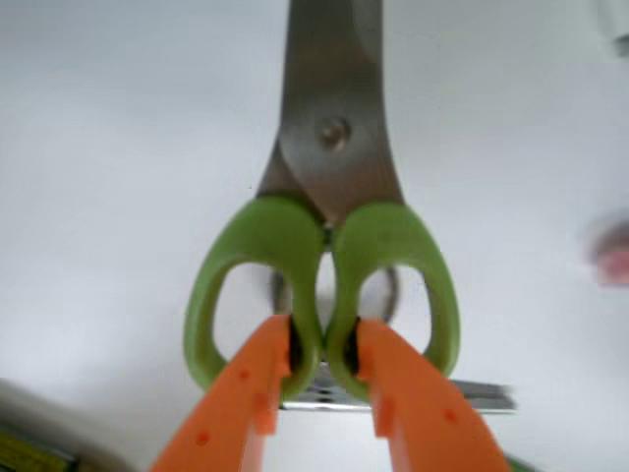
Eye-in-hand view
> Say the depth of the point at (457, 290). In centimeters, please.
15.5 cm
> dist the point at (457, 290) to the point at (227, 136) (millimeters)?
118 mm
